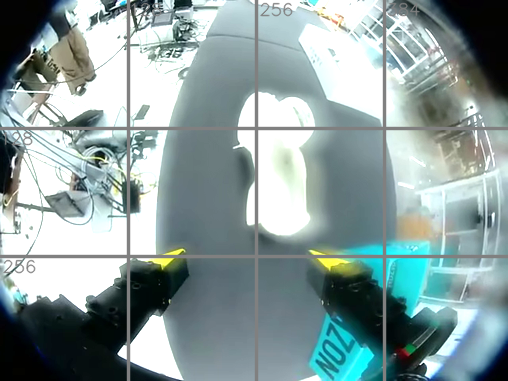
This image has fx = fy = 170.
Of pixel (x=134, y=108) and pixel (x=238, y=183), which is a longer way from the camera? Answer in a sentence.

Comparing pixel (x=134, y=108) with pixel (x=238, y=183), the object at greater depth is pixel (x=134, y=108).

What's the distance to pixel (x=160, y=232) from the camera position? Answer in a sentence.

The camera sees pixel (x=160, y=232) at a depth of 11.1 inches.

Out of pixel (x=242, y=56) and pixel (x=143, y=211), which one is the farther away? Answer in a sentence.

Seen from the camera, of pixel (x=242, y=56) and pixel (x=143, y=211) the further one is pixel (x=143, y=211).

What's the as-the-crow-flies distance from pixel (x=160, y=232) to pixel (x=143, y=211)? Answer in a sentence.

The vector from pixel (x=160, y=232) to pixel (x=143, y=211) has a length of 29.0 inches.

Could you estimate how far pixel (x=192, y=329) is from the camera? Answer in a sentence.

The camera is separated from pixel (x=192, y=329) by 10.1 inches.

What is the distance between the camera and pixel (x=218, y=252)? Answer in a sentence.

The depth of pixel (x=218, y=252) is 11.7 inches.

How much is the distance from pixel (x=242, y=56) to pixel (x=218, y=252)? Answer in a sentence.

A string stretched from pixel (x=242, y=56) to pixel (x=218, y=252) would measure 21.0 inches.

